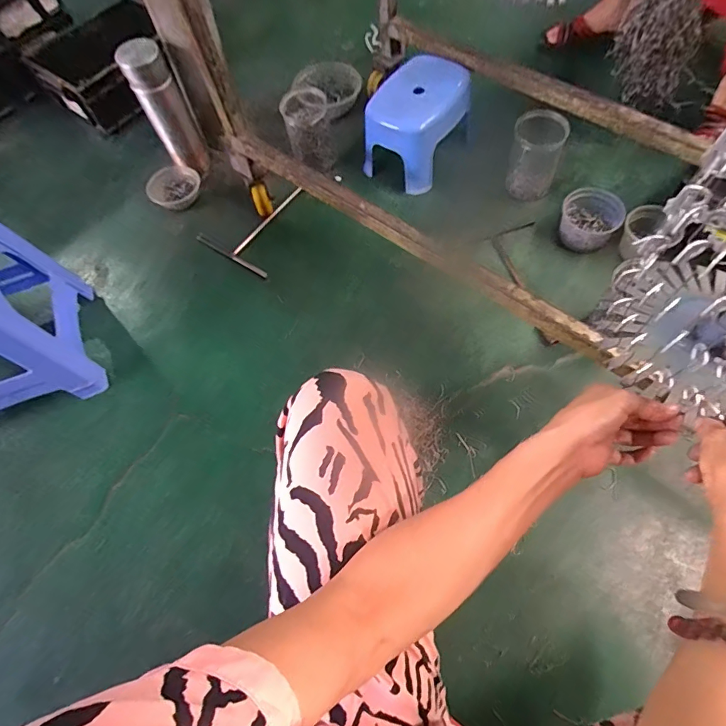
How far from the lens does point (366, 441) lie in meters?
0.374

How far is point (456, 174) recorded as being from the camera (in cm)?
104.0

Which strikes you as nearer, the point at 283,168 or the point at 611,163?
the point at 283,168

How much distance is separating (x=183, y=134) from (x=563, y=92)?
2.742 ft

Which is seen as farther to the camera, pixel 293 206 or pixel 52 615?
pixel 293 206

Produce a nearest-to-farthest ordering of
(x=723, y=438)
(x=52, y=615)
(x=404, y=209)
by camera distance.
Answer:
(x=723, y=438) → (x=52, y=615) → (x=404, y=209)

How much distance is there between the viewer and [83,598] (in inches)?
27.07

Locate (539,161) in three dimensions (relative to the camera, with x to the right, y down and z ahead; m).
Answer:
(0.364, -0.409, 0.913)

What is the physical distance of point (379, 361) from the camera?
2.759 ft

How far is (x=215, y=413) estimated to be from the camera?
81.8 cm

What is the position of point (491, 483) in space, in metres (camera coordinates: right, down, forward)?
(0.107, 0.100, 0.351)

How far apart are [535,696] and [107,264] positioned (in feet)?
3.719

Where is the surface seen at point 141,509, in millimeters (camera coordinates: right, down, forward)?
(-369, 249, 750)

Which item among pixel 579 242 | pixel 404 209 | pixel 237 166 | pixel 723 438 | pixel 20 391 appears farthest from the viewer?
pixel 404 209

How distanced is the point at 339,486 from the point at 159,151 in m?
1.281

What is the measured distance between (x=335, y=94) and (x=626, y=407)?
113.3 centimetres

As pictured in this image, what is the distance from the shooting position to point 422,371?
0.821 metres

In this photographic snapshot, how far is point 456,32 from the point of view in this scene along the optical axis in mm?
1345

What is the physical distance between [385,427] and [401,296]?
559 millimetres

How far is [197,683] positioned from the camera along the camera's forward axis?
206 mm

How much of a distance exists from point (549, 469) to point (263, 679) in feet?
0.841

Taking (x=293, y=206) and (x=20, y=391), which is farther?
(x=293, y=206)

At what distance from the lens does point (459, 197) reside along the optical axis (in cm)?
103.9
